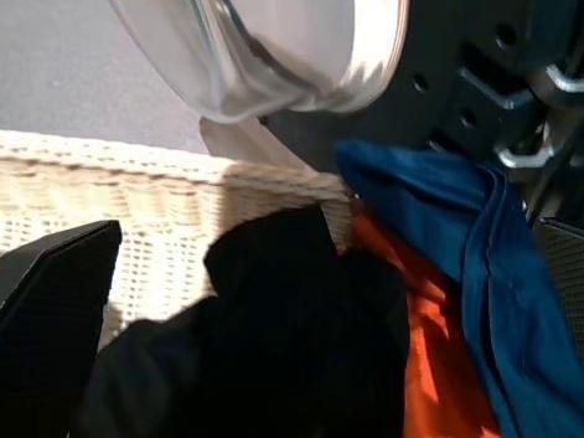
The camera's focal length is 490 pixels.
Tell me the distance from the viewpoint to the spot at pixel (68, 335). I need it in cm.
roughly 8.2 cm
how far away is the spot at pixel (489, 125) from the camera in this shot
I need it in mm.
roughly 214 mm
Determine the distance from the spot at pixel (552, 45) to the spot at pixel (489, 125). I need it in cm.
roughly 4.3 cm
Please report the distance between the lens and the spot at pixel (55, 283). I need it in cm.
roughly 7.8 cm
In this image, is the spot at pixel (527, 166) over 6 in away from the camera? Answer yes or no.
yes
